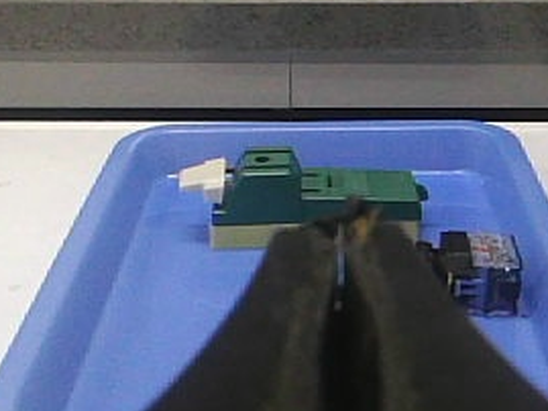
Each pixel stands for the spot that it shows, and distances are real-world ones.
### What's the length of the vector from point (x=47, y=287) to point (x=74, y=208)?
Around 15.4cm.

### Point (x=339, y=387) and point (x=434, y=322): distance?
roughly 1.9cm

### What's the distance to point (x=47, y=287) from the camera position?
About 49.3cm.

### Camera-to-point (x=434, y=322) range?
About 9.2cm.

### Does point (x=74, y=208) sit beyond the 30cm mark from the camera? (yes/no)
yes

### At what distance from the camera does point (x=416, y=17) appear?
That's 71.9cm.

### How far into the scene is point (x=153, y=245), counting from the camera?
Roughly 58.6cm from the viewpoint.

